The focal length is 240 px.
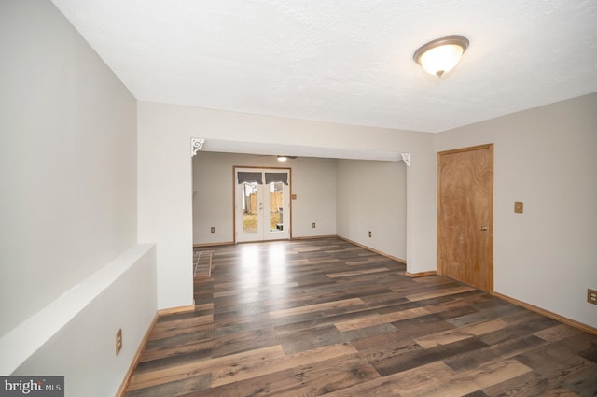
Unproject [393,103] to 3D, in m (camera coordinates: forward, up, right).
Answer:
(2.66, 1.05, 1.05)

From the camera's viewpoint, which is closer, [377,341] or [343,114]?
[377,341]

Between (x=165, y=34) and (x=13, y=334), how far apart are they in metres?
1.67

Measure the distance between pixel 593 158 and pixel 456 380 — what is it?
2549 millimetres

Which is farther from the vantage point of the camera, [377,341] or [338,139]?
[338,139]

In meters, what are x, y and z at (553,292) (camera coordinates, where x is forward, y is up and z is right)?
(2.69, -1.06, 2.86)

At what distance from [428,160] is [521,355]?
2.78 metres

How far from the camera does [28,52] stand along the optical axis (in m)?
1.08

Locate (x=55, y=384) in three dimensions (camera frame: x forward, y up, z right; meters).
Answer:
(1.00, -0.77, -1.01)

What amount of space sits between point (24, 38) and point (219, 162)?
5.26 m

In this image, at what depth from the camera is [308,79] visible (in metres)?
2.11

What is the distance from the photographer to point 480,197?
342 cm

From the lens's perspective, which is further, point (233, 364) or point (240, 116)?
point (240, 116)

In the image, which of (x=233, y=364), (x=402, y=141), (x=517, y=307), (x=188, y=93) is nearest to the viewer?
(x=233, y=364)

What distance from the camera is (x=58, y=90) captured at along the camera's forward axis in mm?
1284

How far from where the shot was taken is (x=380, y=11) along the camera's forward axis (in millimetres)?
1285

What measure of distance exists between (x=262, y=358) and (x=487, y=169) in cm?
365

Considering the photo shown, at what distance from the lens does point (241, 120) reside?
2963mm

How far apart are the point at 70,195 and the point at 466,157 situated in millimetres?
4467

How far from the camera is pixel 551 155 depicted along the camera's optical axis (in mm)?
2697

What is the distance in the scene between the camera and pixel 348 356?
2061mm

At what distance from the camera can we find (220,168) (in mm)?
6262

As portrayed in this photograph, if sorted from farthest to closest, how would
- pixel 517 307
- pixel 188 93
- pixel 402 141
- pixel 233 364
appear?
1. pixel 402 141
2. pixel 517 307
3. pixel 188 93
4. pixel 233 364
